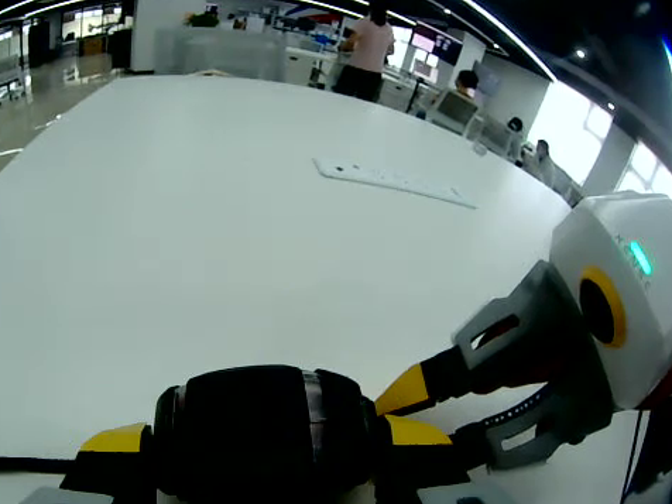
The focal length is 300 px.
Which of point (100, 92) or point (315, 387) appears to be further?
point (100, 92)

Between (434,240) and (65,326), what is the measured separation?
0.36m

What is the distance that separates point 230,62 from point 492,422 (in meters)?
1.03

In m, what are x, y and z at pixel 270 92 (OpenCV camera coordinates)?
(-0.144, -0.401, 0.660)

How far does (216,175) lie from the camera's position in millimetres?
301

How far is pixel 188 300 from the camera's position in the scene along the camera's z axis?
180mm

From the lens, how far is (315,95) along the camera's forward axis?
766mm

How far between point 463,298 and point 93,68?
624.1 centimetres

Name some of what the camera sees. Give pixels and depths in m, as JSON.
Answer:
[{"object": "tape measure", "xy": [264, 408], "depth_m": 0.068}]

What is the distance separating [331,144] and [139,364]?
0.42 meters

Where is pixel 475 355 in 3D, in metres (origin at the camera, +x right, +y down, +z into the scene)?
(0.072, 0.049, 0.134)

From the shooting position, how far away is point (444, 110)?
2621 millimetres

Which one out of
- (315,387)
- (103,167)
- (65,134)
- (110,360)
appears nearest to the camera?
(315,387)

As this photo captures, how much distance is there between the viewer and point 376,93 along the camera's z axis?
2735 mm

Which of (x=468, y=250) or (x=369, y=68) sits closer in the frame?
(x=468, y=250)

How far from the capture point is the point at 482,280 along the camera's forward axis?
32.4cm

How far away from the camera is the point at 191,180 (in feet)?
0.93

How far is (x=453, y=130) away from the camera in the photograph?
8.996 feet
